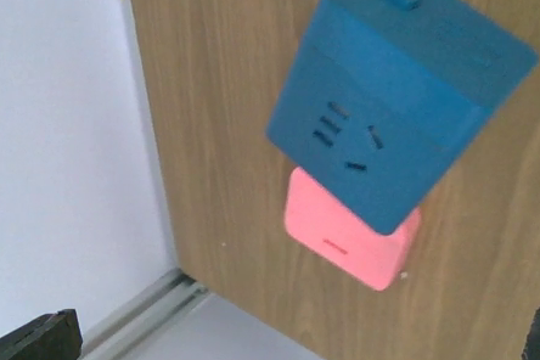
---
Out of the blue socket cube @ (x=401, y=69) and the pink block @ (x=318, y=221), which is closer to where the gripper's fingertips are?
The blue socket cube.

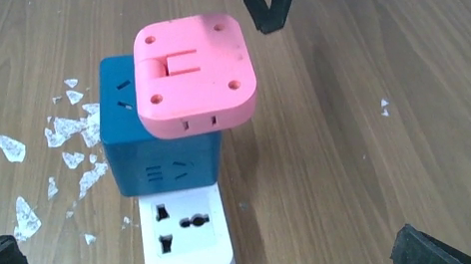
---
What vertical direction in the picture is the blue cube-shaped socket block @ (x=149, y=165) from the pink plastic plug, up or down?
Down.

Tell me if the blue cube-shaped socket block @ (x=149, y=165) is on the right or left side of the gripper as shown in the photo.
Left.

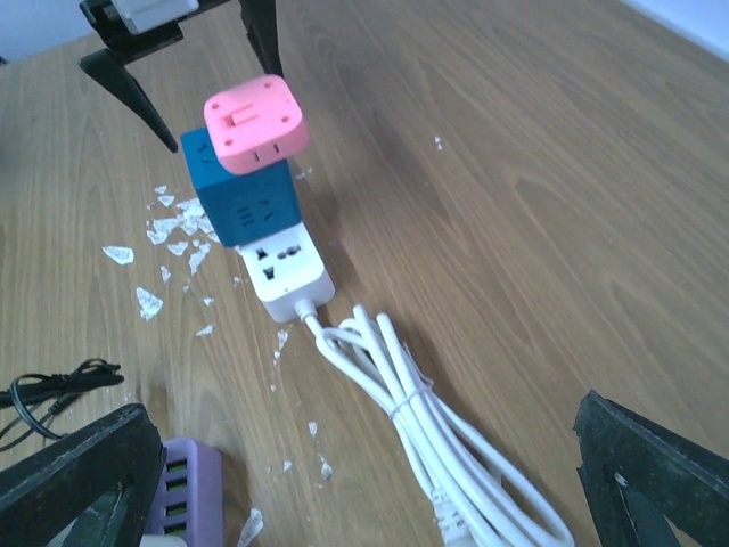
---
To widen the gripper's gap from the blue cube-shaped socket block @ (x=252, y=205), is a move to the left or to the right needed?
Right.

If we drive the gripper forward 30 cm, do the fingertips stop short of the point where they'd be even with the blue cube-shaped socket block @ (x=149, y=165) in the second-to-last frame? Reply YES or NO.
NO.

